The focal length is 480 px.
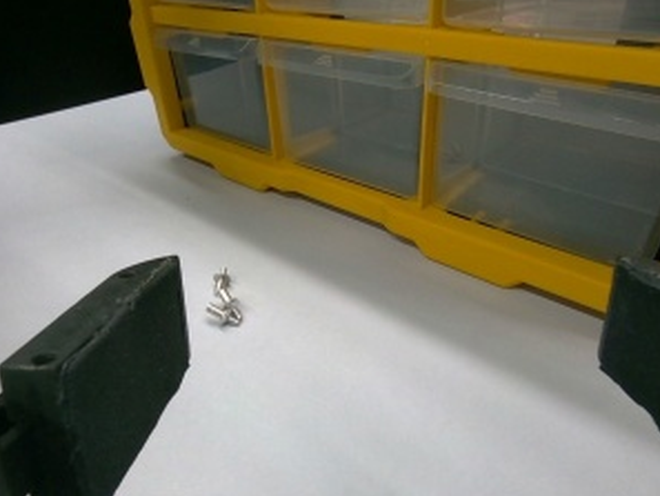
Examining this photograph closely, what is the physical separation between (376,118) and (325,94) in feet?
0.130

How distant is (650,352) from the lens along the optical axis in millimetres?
82

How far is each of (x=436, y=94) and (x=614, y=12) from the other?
0.276ft

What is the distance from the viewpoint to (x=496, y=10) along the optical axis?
0.200m

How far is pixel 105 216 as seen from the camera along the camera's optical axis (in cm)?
33.6

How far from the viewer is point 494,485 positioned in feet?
0.518

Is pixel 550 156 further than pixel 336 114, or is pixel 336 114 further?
pixel 336 114

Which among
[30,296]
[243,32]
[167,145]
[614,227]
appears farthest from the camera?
[167,145]

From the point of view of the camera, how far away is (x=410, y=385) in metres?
0.196

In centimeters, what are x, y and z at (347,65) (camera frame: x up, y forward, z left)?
(9.6, 25.4, -1.0)

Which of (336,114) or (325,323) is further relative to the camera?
(336,114)

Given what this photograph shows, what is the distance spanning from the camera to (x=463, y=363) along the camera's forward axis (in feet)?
0.669

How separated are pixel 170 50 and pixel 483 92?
10.58 inches

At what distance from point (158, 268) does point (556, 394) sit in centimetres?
16.4

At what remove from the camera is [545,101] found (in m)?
0.191

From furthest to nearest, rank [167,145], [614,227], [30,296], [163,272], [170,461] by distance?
[167,145]
[30,296]
[614,227]
[170,461]
[163,272]

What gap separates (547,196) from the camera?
0.735 feet

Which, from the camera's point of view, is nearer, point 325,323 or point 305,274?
point 325,323

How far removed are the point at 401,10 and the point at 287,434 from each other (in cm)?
19.8

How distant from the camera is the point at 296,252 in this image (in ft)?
0.935

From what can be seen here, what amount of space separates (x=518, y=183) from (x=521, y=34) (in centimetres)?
6.8

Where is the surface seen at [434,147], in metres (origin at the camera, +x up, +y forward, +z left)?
(0.053, 0.253, -0.055)

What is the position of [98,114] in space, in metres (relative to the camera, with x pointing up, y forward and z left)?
(0.148, 0.544, 0.255)
